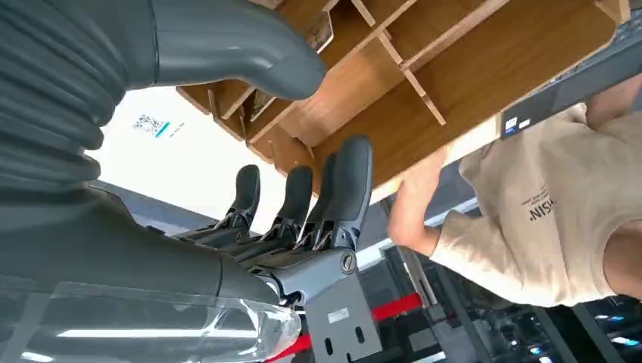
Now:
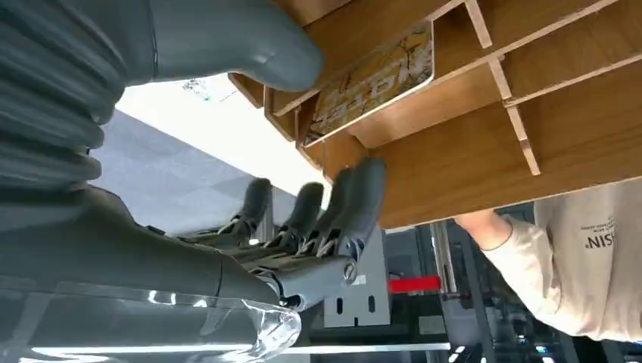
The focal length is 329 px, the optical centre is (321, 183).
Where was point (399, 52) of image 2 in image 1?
[308, 36]
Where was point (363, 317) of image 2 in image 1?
[355, 350]
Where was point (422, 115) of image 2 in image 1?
[348, 105]
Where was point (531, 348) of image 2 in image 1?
[525, 350]
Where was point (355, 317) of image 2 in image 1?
[347, 353]
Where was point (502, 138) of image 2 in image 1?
[413, 106]
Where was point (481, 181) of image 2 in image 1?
[406, 144]
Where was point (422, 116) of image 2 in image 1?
[348, 106]
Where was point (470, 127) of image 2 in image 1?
[388, 106]
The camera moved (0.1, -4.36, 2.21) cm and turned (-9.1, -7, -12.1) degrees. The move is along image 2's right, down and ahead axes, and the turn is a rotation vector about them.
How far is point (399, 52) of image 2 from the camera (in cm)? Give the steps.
In image 1: (308, 36)
Lens distortion: small
Without the rotation = (308, 36) rotated by (9.1, 7, 12.1) degrees = (389, -28)
Shift in y = -28 - 52 = -80 px
Pixels from centre = -28 - 183 = -211 px
Depth = (focal length × move down - pixels from centre × move ahead) / shift = (329 × (-4.36) - (-211) × 2.21) / (-80) = (-1434.44 - (-466.31)) / (-80) = -968.13 / (-80) = 12.1 cm
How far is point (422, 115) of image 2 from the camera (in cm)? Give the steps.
In image 1: (348, 105)
Lens distortion: small
Without the rotation = (348, 105) rotated by (9.1, 7, 12.1) degrees = (414, 58)
Shift in y = 58 - 115 = -57 px
Pixels from centre = 58 - 183 = -125 px
Depth = (focal length × move down - pixels from centre × move ahead) / shift = (329 × (-4.36) - (-125) × 2.21) / (-57) = (-1434.44 - (-276.25)) / (-57) = -1158.19 / (-57) = 20.3 cm
